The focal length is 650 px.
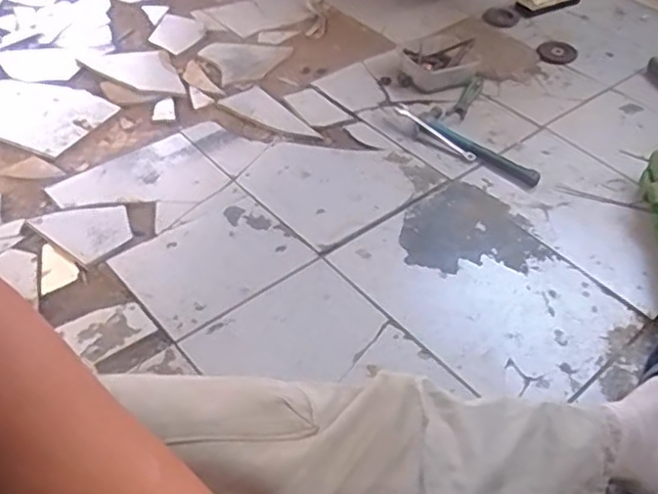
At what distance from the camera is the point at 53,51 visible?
136.2 centimetres

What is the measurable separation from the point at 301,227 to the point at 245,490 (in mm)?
671

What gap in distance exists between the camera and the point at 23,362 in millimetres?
303

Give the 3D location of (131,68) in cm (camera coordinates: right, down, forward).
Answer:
(-39.6, -36.0, 134.7)

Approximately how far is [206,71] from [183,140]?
238 mm

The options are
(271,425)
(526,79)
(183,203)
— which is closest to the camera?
(271,425)

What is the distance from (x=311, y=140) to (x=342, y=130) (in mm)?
77

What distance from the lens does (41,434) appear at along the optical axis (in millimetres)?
307

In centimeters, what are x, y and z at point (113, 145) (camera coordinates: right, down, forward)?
(-38.1, -18.1, 119.0)

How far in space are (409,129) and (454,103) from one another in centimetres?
13.1

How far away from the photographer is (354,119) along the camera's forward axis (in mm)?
1274

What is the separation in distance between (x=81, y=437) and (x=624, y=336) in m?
0.810

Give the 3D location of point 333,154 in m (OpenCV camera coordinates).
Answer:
(0.011, -0.169, 1.184)

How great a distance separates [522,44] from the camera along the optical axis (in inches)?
58.75

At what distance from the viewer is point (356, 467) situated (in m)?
0.447

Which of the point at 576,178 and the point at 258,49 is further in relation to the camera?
the point at 258,49

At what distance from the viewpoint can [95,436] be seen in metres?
0.321

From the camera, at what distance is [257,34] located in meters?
1.495

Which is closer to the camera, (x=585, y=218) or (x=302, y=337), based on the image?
(x=302, y=337)

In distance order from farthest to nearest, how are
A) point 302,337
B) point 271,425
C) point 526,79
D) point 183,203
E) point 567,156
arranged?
point 526,79 > point 567,156 > point 183,203 > point 302,337 > point 271,425

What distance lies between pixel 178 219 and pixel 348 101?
45.2 cm

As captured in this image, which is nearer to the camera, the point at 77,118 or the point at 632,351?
the point at 632,351

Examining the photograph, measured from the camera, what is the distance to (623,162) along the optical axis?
1.203 m
